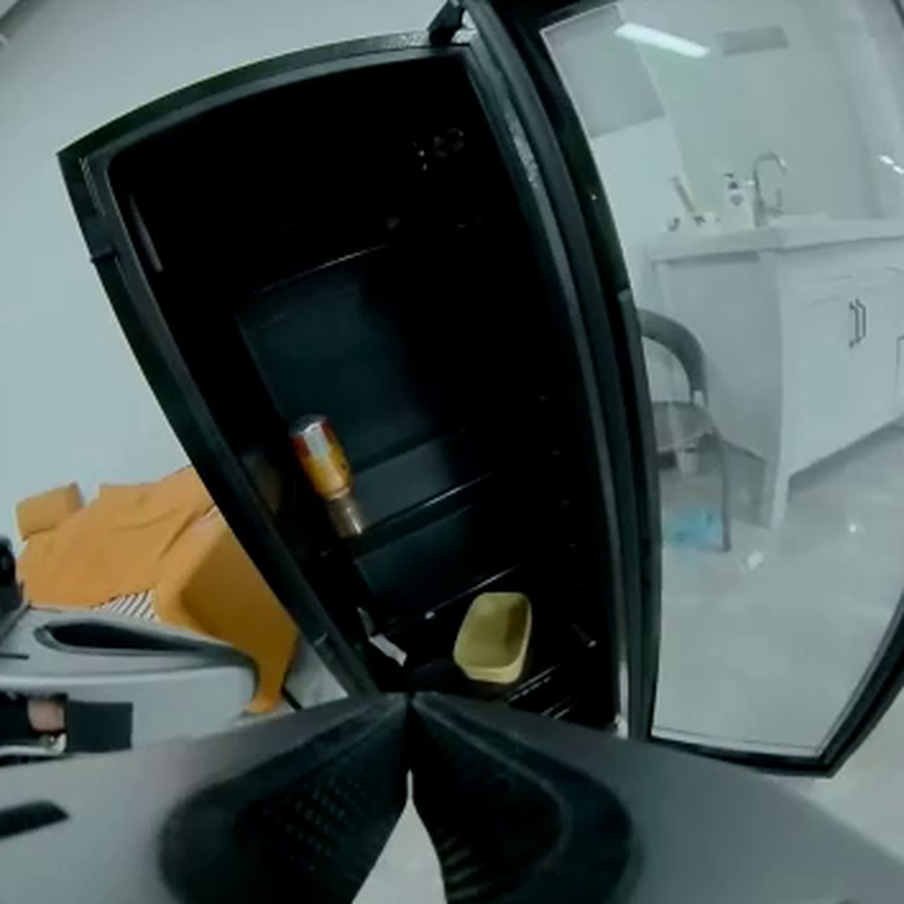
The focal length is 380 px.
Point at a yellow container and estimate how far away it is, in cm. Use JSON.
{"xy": [494, 634], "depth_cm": 64.1}
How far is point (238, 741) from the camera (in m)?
0.070
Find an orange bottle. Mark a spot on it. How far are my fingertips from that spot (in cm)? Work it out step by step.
Where the fingertips would meet: pixel (381, 687), depth ≈ 10.7 cm
Orange bottle: pixel (323, 473), depth ≈ 54.1 cm
Forward = object depth - fingertip depth = 54.1 - 10.7 = 43.4 cm
Right of the fingertips ≈ -11.1 cm
Down from the fingertips ≈ -9.9 cm
Straight-line distance = sqrt(forward^2 + right^2 + down^2) = sqrt(43.4^2 + (-11.1)^2 + (-9.9)^2) = 45.9 cm
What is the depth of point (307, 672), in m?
1.051
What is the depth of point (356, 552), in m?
0.669
